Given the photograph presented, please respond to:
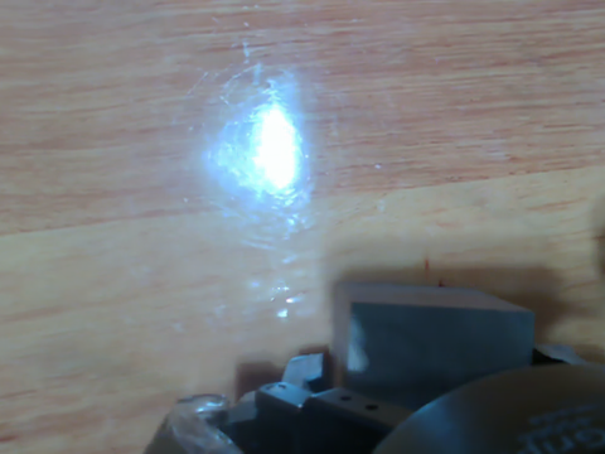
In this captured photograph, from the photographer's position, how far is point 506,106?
23.7 cm

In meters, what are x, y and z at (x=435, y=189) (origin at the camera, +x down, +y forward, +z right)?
(-0.016, 0.237, 0.056)

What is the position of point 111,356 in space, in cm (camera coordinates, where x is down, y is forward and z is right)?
(5.3, 23.9, -7.9)

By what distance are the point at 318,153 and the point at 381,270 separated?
0.056 m

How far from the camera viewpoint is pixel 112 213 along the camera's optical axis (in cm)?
23.8

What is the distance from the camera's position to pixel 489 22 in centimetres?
23.6

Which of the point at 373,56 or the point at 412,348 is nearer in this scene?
the point at 412,348

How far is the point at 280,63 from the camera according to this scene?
23.6 cm

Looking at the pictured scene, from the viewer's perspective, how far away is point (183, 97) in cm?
23.7

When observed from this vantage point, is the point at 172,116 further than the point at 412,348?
Yes

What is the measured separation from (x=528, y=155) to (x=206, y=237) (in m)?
0.139

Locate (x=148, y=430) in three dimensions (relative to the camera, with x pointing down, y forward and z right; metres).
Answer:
(0.084, 0.239, -0.064)

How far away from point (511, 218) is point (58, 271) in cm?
18.9

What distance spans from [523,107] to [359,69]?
0.070 m

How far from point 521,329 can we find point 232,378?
0.413 ft

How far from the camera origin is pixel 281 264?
23.8cm

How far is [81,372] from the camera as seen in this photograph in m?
0.239

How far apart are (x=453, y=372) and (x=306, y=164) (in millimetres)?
111

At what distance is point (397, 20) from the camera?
236mm

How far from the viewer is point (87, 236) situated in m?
0.238
